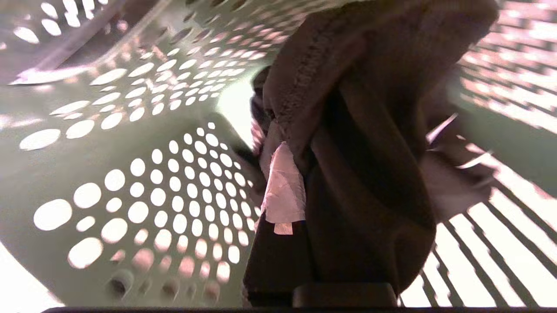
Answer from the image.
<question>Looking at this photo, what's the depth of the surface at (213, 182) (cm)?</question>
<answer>about 39.0 cm</answer>
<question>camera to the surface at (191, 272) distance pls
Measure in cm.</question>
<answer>about 31.7 cm</answer>
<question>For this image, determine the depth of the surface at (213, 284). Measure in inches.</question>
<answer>about 12.9 in</answer>
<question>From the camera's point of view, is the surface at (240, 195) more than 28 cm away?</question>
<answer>yes</answer>
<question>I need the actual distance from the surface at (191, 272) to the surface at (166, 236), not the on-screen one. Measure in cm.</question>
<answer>about 4.9 cm</answer>
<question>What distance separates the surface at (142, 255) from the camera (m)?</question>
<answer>about 0.284 m</answer>
